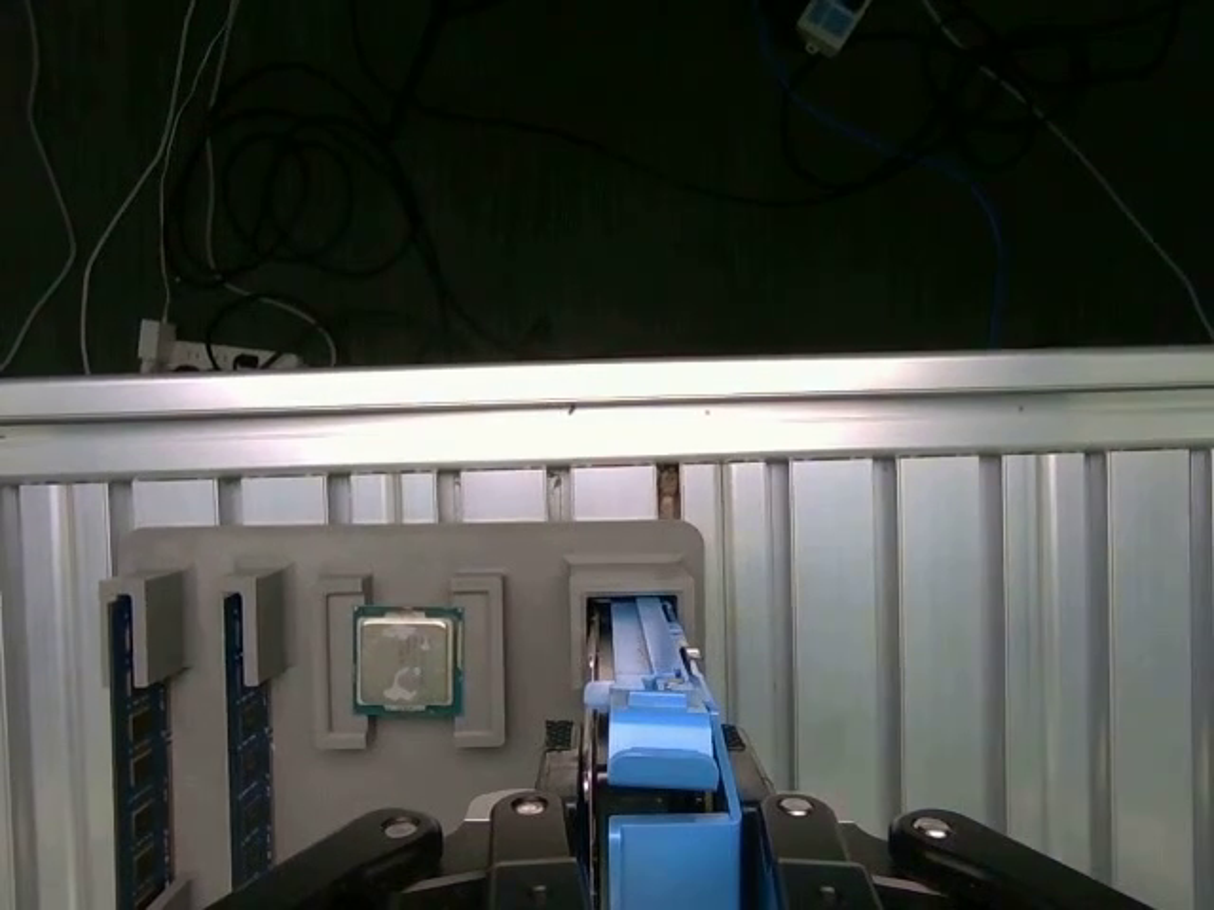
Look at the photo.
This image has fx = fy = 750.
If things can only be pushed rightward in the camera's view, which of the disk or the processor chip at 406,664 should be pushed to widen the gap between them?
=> The disk
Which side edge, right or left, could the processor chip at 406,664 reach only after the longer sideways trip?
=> Right
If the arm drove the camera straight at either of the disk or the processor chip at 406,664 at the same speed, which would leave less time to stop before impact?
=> The disk
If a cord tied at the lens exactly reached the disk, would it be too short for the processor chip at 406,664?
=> Yes
